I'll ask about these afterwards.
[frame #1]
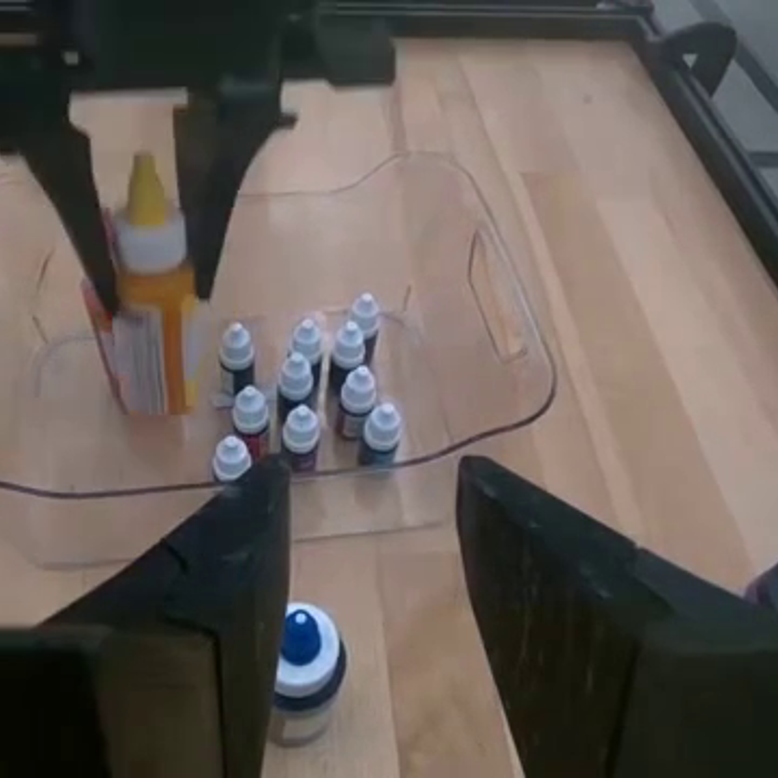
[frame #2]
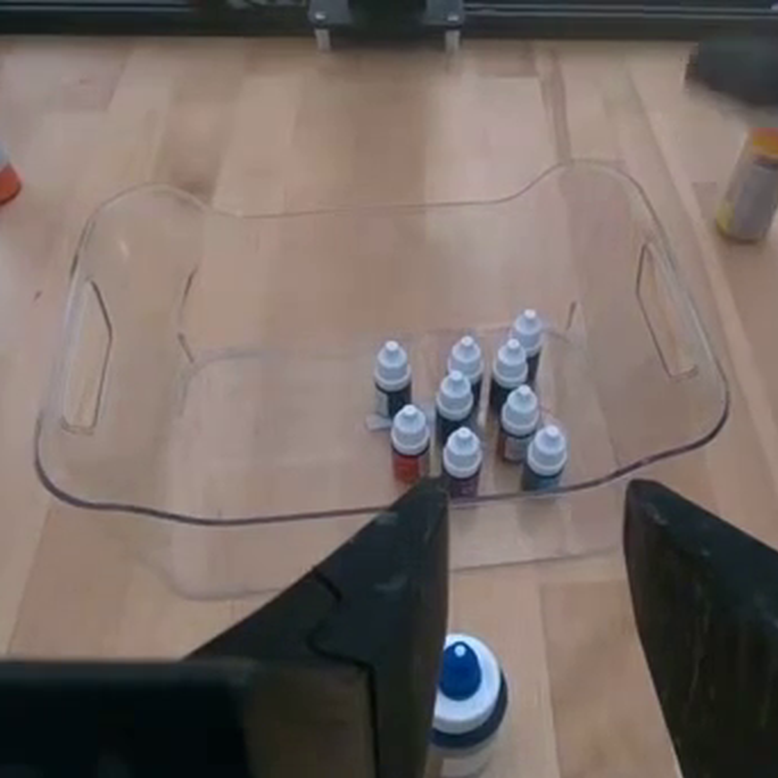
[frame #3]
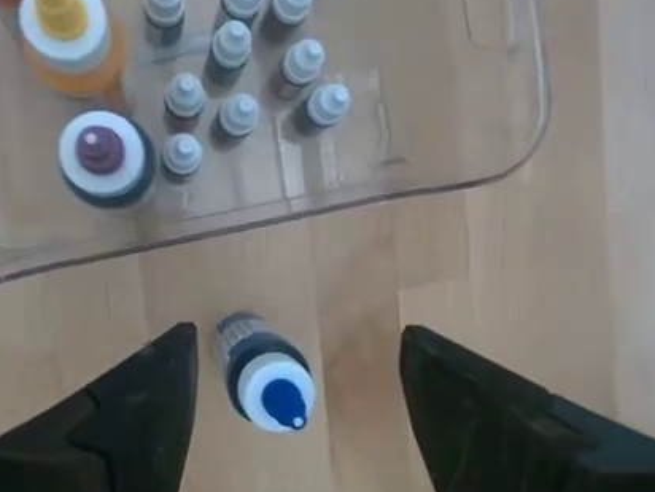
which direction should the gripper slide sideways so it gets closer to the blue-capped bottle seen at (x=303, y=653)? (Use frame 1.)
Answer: Left
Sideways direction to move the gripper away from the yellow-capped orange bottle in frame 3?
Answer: Right
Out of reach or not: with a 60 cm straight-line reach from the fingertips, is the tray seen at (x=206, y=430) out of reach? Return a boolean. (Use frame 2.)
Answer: False
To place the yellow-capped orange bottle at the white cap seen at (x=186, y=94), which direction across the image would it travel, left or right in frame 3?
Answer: Right
